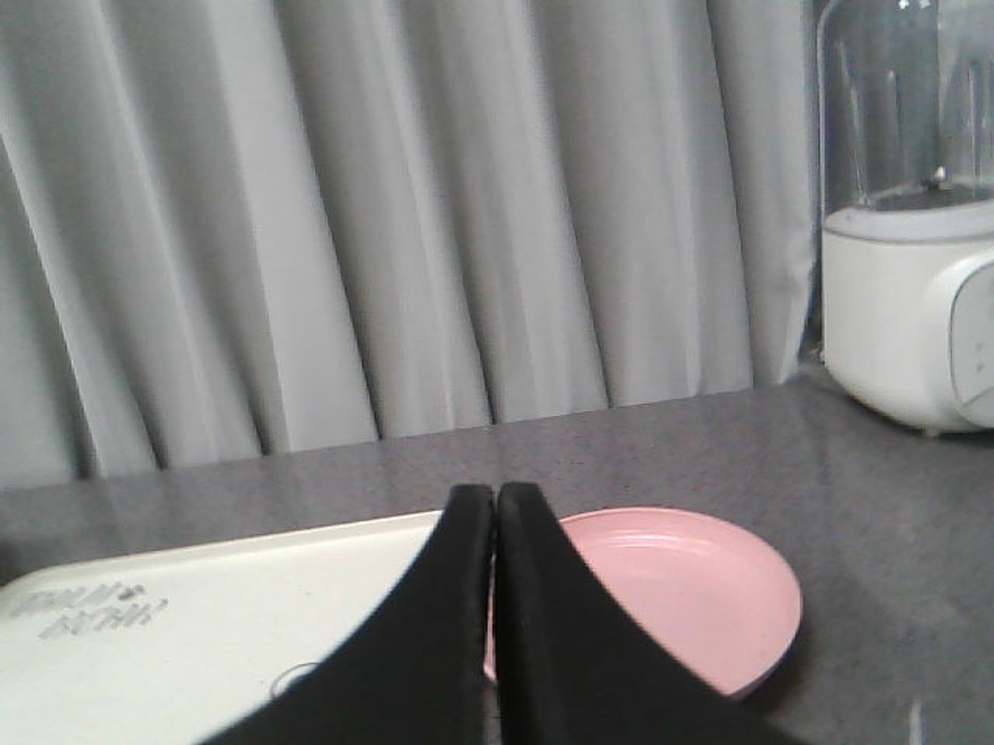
[request] Is the pink plate located at (684, 598) on the left or right of the gripper as seen in the photo?
[reply] Right.
[request] gripper pushed 50 centimetres where it points... still short of the pink plate located at (684, 598)? Yes or no?
[reply] No.
[request] In the eye-in-hand camera, how far vertically is the pink plate located at (684, 598) from the gripper's approach line? I need it in centimeters.
[reply] 25.0 centimetres down.
